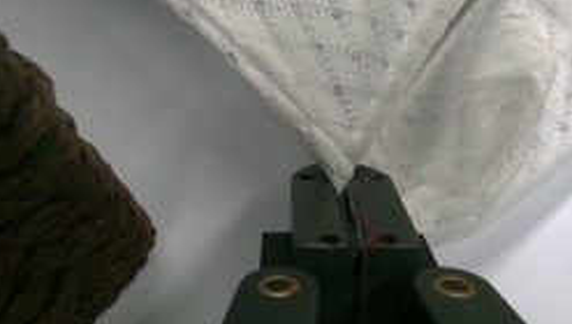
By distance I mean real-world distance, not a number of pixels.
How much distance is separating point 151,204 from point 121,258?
2.4 centimetres

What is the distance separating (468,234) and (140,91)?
8.7 centimetres

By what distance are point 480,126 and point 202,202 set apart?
64 mm

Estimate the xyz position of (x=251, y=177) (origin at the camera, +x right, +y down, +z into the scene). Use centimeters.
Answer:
(-0.8, 0.4, 12.2)

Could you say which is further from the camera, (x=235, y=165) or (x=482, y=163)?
(x=235, y=165)

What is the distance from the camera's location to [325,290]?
0.250 ft

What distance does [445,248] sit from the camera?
10.2 centimetres

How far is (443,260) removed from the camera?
0.101 meters

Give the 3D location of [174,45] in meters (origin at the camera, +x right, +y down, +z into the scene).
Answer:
(-0.030, -0.031, 0.136)

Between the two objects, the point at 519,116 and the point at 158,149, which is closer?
the point at 519,116

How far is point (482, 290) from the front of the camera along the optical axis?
0.068 metres

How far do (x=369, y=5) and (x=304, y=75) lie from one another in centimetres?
2.5

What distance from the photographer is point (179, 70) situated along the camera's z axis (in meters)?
0.133

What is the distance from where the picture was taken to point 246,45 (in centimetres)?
10.6

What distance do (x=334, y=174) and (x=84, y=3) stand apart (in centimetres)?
9.0

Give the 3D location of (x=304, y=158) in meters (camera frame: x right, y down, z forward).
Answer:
(0.004, -0.001, 0.122)

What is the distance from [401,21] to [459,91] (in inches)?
0.87

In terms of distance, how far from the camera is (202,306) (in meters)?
0.110

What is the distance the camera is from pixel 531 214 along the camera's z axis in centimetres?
12.2

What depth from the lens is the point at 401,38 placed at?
0.388 ft
